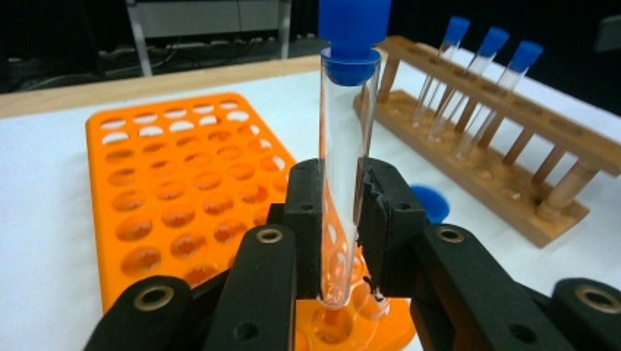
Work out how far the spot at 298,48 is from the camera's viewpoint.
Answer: roughly 227.4 cm
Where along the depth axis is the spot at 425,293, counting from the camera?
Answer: roughly 7.3 cm
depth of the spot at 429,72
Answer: roughly 29.7 cm
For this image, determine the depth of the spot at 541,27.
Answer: roughly 98.8 cm
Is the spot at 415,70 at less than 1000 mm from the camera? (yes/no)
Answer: yes
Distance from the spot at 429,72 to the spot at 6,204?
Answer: roughly 35.8 cm
